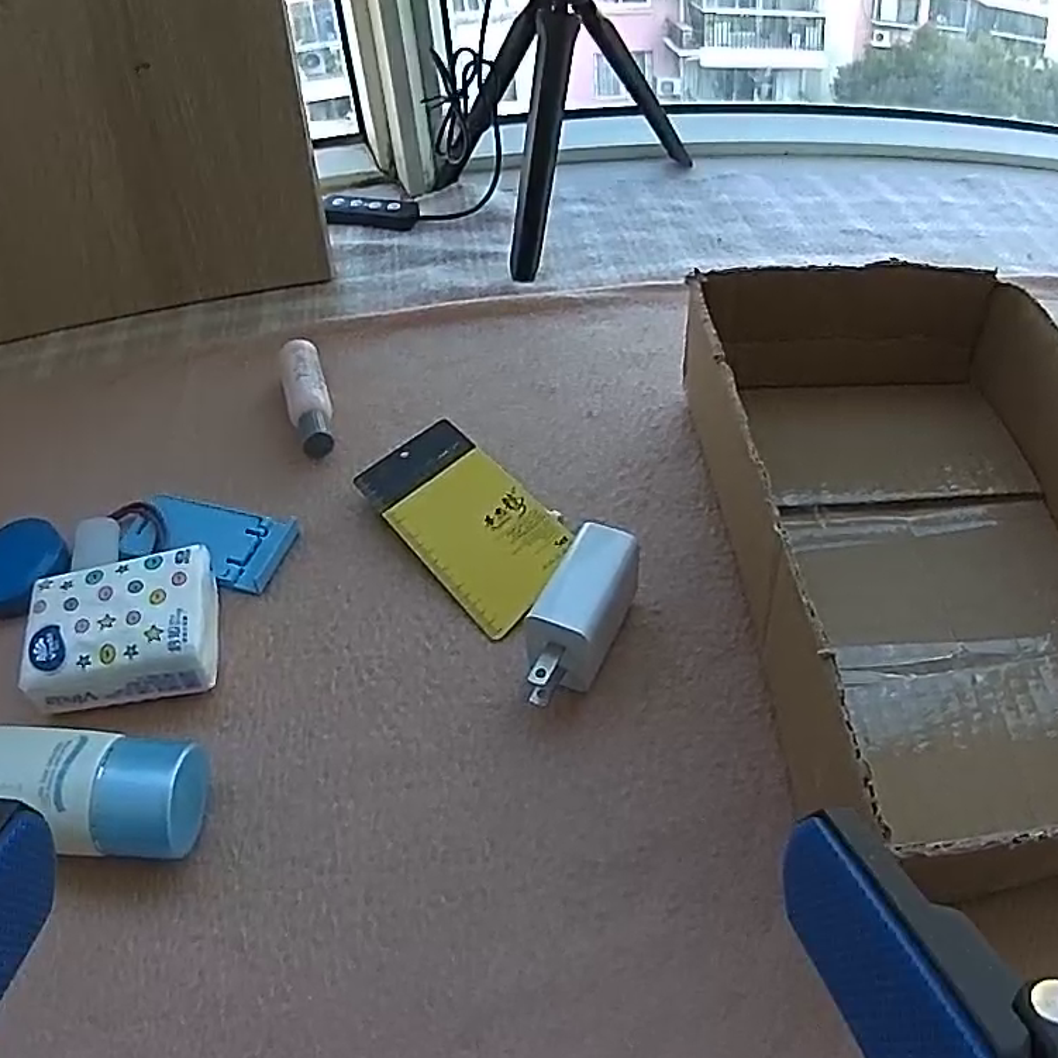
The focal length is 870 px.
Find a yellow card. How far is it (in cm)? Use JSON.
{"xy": [485, 537], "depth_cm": 33.9}
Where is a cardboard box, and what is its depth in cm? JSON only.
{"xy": [1010, 658], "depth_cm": 27.0}
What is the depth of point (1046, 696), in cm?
25.6
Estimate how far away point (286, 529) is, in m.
0.364
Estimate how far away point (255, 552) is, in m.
0.359
